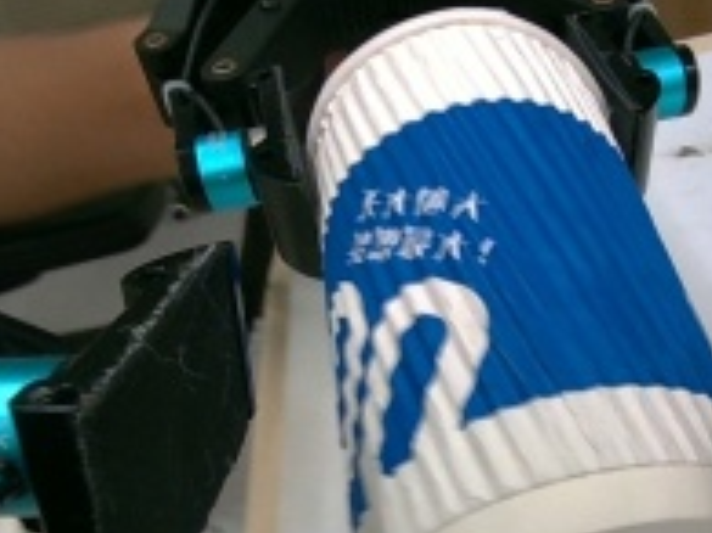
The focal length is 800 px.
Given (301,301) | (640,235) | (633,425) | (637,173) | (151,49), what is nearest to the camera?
(633,425)

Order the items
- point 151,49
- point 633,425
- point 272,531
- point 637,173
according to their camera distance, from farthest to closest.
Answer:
point 272,531 > point 151,49 > point 637,173 > point 633,425

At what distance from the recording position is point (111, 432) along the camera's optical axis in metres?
0.077

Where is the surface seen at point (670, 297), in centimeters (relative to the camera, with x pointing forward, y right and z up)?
(10.6, 4.4, -0.4)

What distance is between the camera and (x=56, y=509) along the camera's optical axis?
76 millimetres

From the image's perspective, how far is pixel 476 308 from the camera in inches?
4.03

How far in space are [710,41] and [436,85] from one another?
1.680ft

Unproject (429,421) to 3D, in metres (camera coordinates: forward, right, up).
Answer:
(0.096, 0.009, -0.019)

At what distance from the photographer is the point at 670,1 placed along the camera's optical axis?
6.041ft

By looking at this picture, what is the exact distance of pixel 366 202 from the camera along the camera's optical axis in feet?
0.410

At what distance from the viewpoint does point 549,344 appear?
96 millimetres

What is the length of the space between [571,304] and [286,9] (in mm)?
117

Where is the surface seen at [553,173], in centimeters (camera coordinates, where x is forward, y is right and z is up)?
(11.7, 3.0, 1.4)

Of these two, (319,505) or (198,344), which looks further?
(319,505)

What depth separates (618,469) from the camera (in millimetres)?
85

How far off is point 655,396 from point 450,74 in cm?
6.7

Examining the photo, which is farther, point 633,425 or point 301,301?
point 301,301

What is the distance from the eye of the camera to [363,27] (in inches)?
8.26

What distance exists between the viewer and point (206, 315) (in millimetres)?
98

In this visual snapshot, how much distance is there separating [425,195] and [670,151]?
355mm

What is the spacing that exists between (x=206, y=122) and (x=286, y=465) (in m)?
0.163

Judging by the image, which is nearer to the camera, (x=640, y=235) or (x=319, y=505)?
(x=640, y=235)

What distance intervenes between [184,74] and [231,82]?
1.6cm
